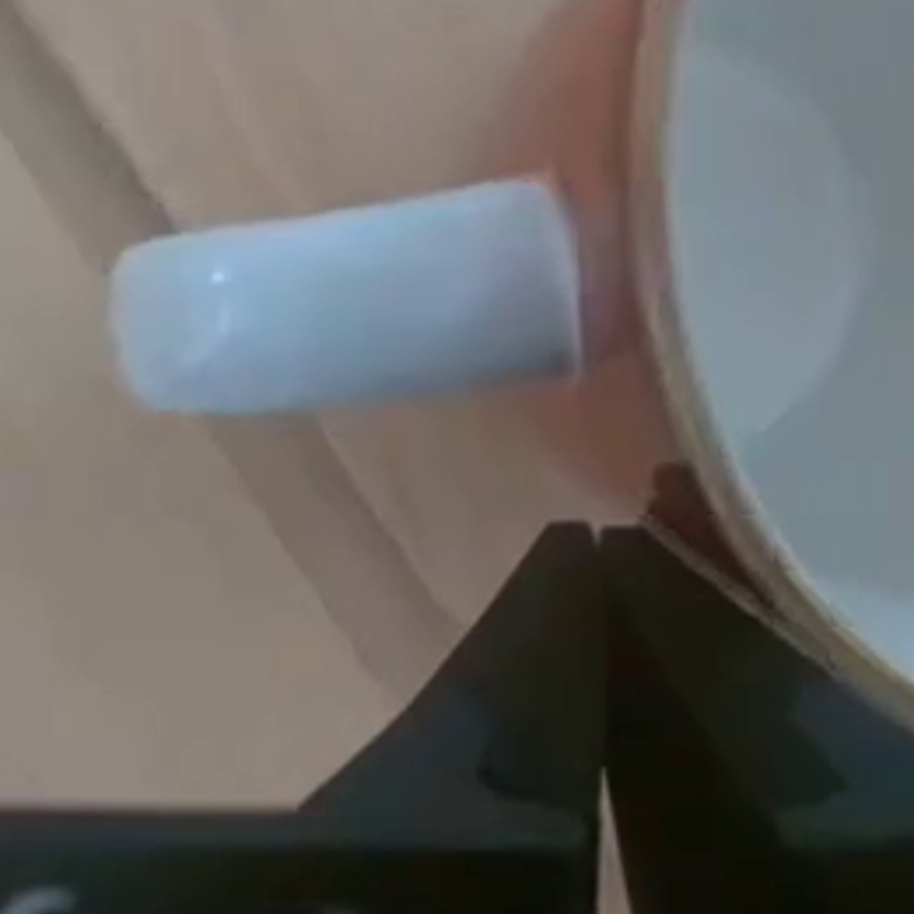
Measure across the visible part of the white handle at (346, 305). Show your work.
True size ≈ 2.0 cm
Edge pixels: (331, 211), (363, 404)
Size in pixels = √((363 - 331)² + (404 - 211)²) = 196 px
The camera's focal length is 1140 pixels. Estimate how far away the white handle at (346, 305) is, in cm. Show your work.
Distance = focal length · true size / size in pixels = 1140 · 2.0 / 196 = 11.6 cm
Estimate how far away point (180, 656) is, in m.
0.235
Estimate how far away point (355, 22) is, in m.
0.184
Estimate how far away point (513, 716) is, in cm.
6.9
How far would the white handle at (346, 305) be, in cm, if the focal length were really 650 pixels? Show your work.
Distance = focal length · true size / size in pixels = 650 · 2.0 / 196 = 6.6 cm
